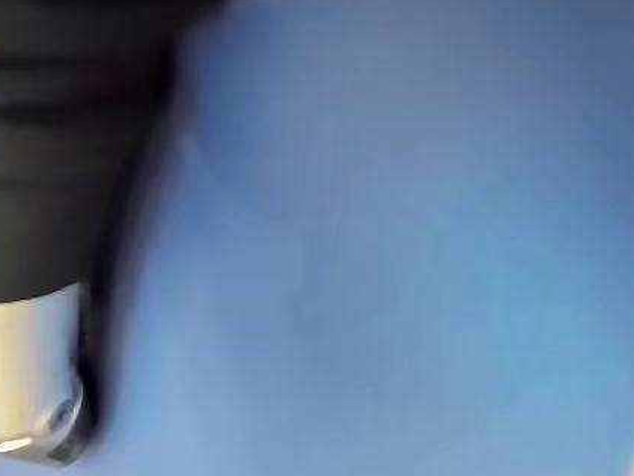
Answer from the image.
(1) Estimate the true distance between the point at (x=118, y=2) and the point at (x=372, y=186). Give it in mm. Return JSON.
Solution: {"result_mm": 48}
(2) Camera-to-point at (x=170, y=402) range in mm? Return JSON.
Solution: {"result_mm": 100}
(3) Next, the distance between the point at (x=348, y=44) and the point at (x=170, y=402). Give it in mm. Return JSON.
Solution: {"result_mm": 83}
(4) distance camera the point at (x=336, y=390)
Give it in mm. Return JSON.
Solution: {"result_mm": 87}
(5) At what distance from the camera does the point at (x=292, y=68) appear in mm? Return JSON.
Solution: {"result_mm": 72}
(6) How far back from the lens is the point at (x=372, y=186) in mm? Return JSON.
Solution: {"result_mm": 79}
(7) Could you estimate how far the point at (x=383, y=332) is from the camera in mm? Return JSON.
Solution: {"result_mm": 81}
